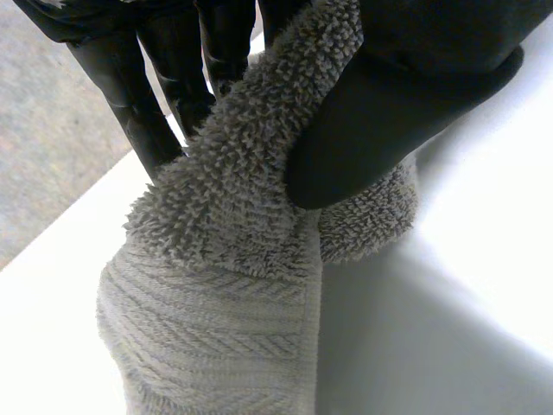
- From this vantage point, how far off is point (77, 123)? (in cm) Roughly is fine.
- 61 cm
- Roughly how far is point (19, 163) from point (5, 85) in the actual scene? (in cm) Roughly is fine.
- 13 cm
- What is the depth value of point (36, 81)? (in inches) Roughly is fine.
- 22 in
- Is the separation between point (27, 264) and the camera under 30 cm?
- no
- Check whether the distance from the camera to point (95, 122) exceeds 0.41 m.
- yes
